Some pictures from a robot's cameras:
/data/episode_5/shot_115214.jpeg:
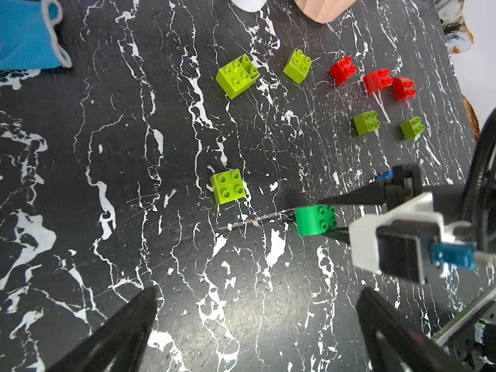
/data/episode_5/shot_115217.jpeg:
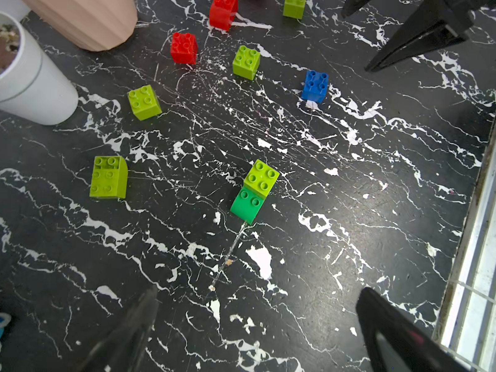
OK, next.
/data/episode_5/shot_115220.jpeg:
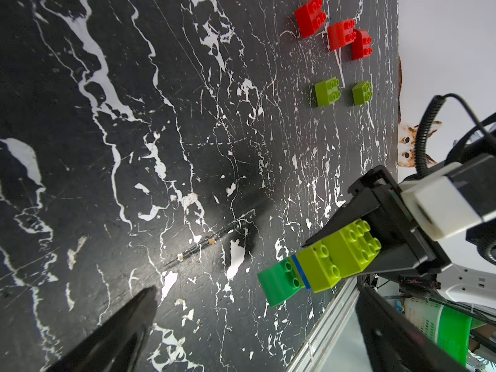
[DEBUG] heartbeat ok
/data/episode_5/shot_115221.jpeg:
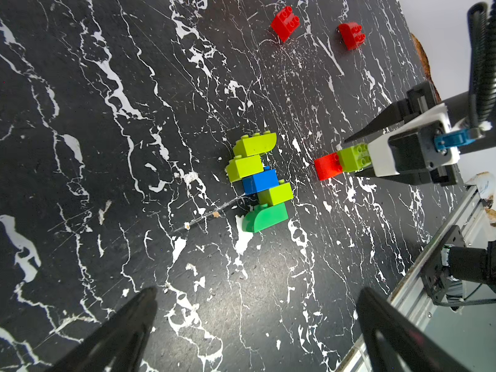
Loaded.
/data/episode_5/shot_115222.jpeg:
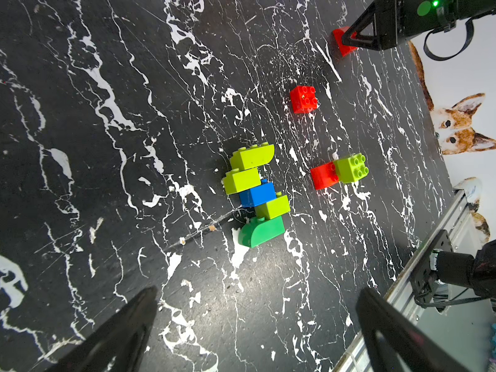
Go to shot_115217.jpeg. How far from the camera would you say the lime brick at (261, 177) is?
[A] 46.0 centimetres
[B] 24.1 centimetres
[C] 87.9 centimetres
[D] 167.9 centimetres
B

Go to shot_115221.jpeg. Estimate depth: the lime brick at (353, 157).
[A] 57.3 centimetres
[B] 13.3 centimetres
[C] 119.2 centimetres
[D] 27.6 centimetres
D

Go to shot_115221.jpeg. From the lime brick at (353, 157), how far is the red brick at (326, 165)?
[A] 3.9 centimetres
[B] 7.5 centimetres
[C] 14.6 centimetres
A

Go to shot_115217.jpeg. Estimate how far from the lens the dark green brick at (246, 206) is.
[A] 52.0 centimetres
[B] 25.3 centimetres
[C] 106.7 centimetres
B

